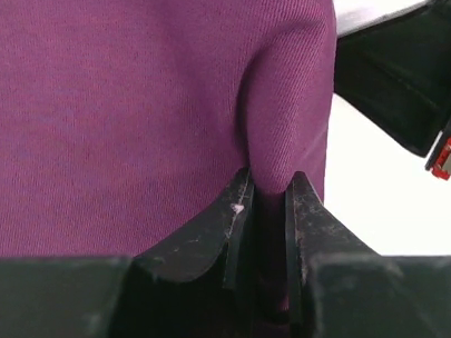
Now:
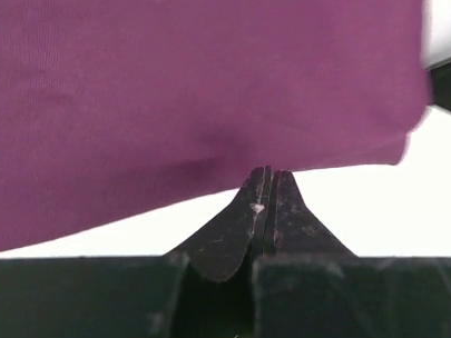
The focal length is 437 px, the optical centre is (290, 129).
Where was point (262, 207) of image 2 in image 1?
on the gripper
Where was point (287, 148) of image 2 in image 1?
hidden
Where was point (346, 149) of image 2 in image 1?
hidden
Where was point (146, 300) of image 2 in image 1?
on the gripper
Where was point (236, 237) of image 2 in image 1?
on the gripper
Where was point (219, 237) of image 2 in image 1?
on the gripper
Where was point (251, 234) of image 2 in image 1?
on the gripper
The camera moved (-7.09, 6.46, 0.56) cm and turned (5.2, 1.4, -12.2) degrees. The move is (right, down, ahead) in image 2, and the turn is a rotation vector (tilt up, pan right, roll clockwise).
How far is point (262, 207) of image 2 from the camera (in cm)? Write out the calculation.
Same point in image 1: it moves with the camera, so can't triangulate
Depth ≈ 10.6 cm
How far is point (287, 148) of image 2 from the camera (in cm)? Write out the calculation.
Same point in image 1: hidden, so can't triangulate
Depth ≈ 19.9 cm
